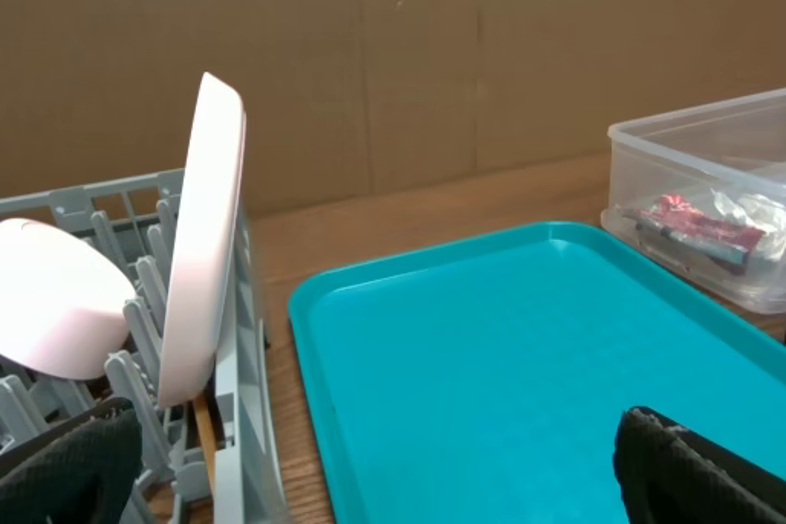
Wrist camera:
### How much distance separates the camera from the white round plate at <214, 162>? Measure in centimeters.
21 centimeters.

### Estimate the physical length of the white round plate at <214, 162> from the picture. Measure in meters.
0.14 meters.

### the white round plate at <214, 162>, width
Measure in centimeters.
2 centimeters.

